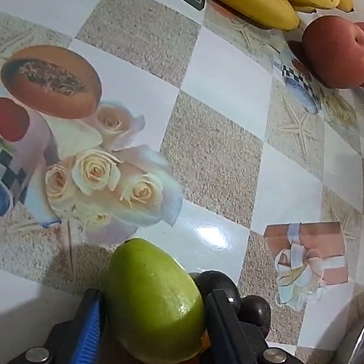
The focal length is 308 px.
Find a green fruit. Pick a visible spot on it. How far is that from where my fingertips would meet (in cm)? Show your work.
Where the fingertips would meet: at (151, 296), depth ≈ 13.1 cm
Green fruit: at (154, 309), depth ≈ 10.5 cm
Ahead = object depth - fingertip depth = 10.5 - 13.1 = -2.6 cm
Right of the fingertips ≈ 0.1 cm
Down from the fingertips ≈ -0.2 cm
Total distance = √(ahead² + right² + down²) = √((-2.6)² + 0.1² + (-0.2)²) = 2.6 cm
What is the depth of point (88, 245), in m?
0.13
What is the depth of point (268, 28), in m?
0.22
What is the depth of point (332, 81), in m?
0.23
